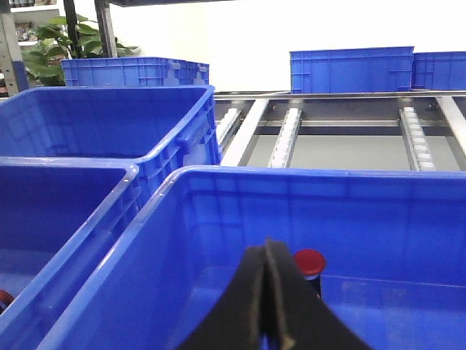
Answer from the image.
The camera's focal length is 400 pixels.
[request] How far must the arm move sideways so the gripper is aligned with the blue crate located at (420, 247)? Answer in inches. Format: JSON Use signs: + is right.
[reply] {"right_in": 7.4}
